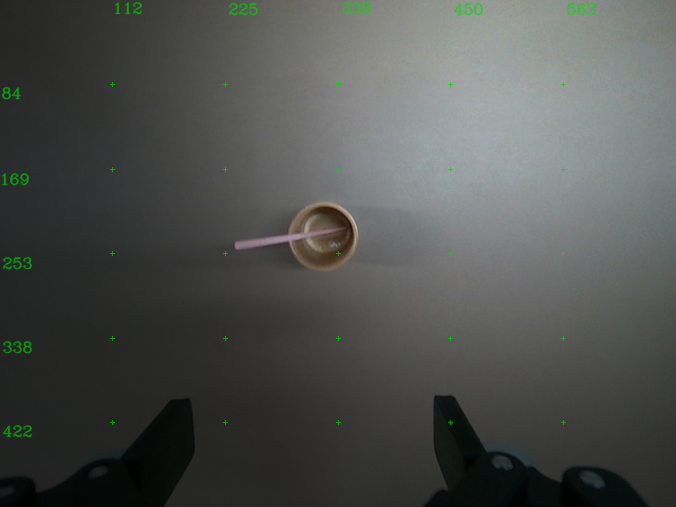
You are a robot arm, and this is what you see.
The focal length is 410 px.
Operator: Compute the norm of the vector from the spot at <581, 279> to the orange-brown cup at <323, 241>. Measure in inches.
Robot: 15.0 inches.
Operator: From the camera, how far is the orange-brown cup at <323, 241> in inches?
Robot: 23.1 inches.
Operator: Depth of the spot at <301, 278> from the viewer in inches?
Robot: 24.0 inches.
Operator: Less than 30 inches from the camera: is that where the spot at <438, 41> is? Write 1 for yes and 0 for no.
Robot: 1
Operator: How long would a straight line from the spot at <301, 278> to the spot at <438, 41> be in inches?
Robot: 15.1 inches.
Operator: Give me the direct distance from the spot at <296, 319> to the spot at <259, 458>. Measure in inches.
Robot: 9.4 inches.
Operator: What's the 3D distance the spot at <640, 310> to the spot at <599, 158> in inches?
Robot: 9.2 inches.
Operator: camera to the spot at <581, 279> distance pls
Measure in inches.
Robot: 23.4 inches.
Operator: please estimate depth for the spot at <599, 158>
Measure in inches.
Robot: 22.5 inches.
